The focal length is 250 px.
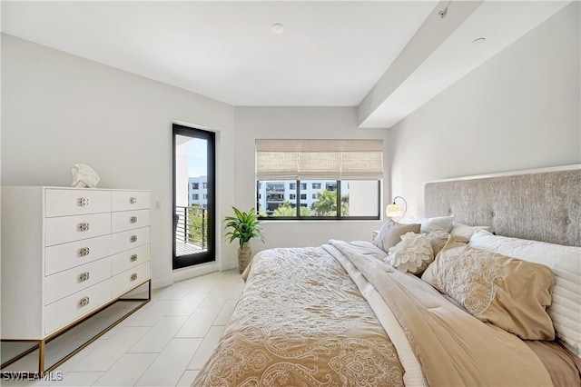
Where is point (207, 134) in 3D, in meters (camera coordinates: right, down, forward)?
(-1.32, -0.93, 3.93)

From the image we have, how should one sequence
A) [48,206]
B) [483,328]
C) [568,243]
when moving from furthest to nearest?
[48,206], [568,243], [483,328]

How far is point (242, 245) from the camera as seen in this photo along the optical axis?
373cm

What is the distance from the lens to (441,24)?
177cm

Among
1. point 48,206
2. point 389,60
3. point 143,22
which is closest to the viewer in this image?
point 48,206

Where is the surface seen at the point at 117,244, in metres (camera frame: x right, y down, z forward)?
(-1.66, 0.49, 2.38)

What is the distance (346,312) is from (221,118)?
351 cm

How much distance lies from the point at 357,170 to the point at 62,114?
385 centimetres

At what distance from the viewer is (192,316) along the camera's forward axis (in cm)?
246

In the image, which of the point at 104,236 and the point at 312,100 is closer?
the point at 104,236

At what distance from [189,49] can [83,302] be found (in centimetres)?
246

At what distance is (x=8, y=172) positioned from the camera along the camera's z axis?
2164 millimetres

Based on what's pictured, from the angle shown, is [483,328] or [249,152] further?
[249,152]

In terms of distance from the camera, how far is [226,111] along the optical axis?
4008mm

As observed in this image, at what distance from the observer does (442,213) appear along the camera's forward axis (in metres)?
2.53

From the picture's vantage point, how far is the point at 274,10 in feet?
6.40

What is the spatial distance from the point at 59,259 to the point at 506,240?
3.02m

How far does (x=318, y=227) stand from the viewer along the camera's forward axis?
4.17 meters

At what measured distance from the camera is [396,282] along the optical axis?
136cm

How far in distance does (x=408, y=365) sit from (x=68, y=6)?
3184mm

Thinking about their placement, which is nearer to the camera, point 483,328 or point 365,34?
point 483,328

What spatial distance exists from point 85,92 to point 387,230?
3.48 meters

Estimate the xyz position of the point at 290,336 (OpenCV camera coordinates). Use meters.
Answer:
(0.00, 0.60, 1.05)
